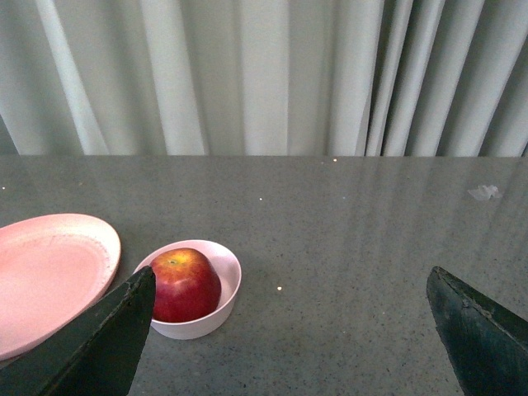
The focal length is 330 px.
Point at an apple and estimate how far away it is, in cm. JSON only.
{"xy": [187, 280], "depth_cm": 33.2}
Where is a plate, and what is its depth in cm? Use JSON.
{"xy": [59, 259], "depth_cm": 44.6}
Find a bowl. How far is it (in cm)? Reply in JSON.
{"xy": [226, 264], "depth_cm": 40.6}
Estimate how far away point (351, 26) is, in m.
0.569
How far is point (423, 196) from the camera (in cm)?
57.8
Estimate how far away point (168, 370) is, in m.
0.318
